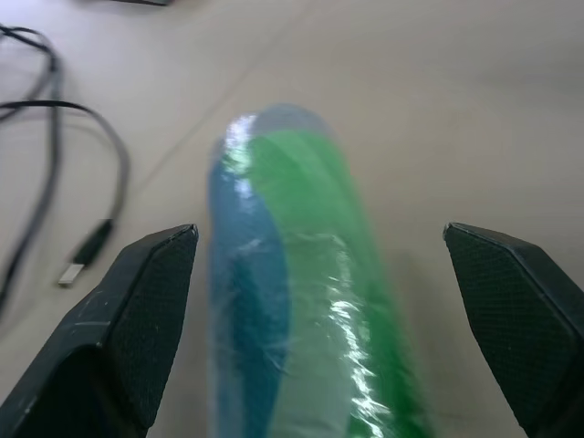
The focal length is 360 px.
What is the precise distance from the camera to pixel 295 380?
7.6 centimetres

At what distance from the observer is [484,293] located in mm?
81

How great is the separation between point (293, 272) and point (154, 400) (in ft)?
0.129

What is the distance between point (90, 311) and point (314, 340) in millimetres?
45

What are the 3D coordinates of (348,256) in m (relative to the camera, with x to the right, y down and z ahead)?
(0.014, 0.009, 0.087)

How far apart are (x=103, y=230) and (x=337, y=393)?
0.131m

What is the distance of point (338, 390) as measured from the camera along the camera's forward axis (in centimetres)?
7.3

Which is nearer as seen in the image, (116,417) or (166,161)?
(116,417)

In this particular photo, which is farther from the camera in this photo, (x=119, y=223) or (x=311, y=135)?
(x=119, y=223)

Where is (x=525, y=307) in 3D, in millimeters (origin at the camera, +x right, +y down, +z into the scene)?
(43, 16, 66)

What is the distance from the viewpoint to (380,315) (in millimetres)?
78

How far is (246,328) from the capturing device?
8.2 cm

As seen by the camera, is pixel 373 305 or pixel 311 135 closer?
pixel 373 305

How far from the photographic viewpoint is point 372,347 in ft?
0.245

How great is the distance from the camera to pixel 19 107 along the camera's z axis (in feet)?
0.750

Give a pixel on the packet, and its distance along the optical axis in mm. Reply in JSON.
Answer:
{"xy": [301, 302], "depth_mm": 84}

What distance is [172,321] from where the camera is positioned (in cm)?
7.5
